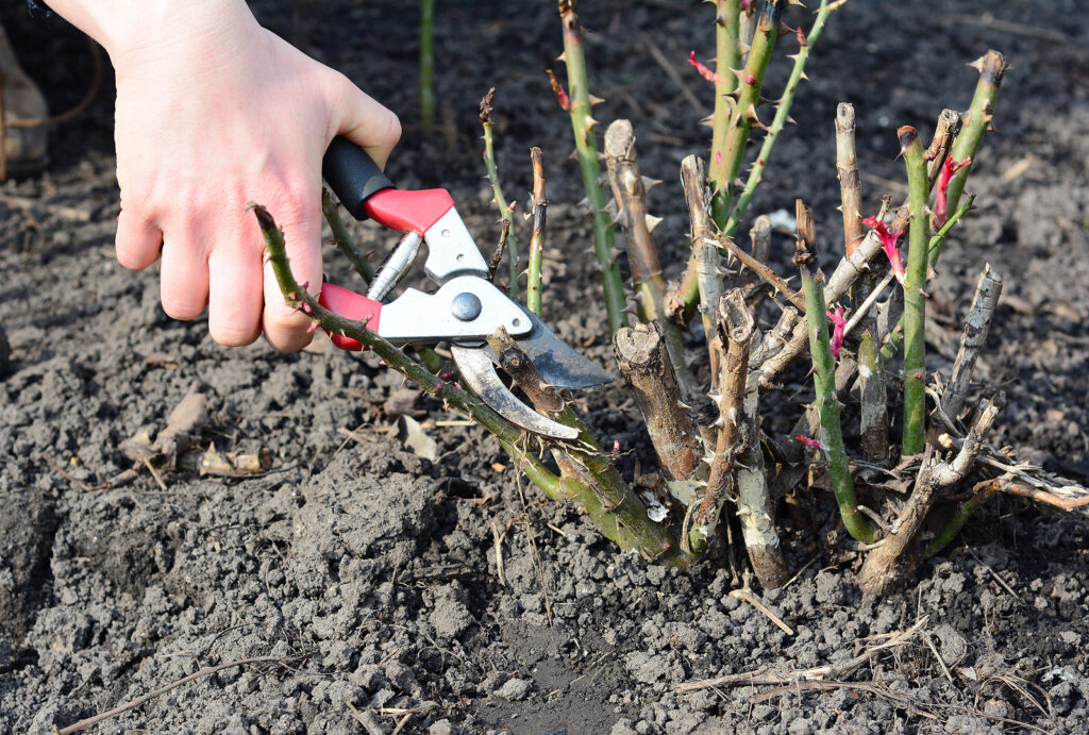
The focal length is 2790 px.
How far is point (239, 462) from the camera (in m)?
1.109
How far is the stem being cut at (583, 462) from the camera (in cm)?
103.3
